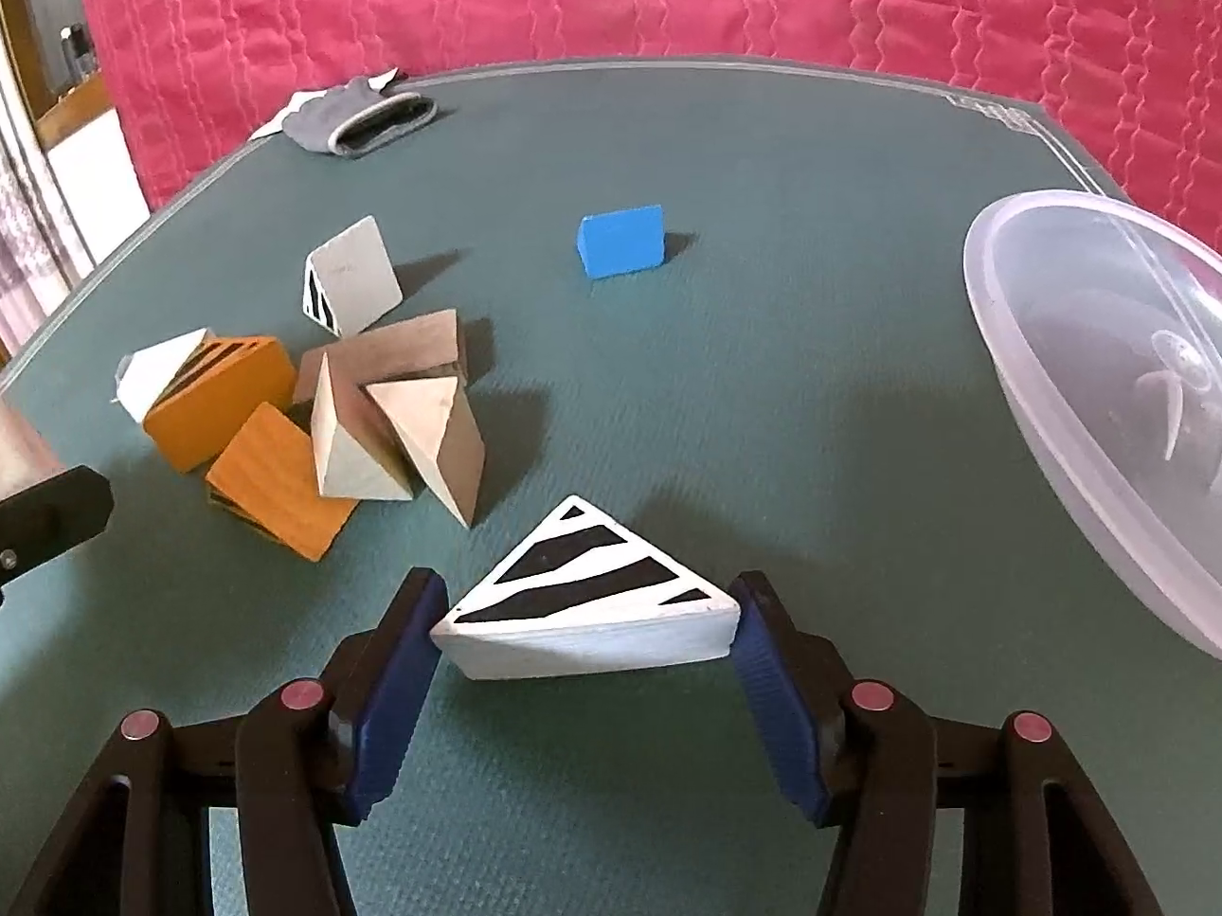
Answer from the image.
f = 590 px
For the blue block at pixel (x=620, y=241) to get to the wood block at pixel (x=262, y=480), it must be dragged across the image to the left.
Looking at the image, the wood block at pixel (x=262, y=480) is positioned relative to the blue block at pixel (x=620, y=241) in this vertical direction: down.
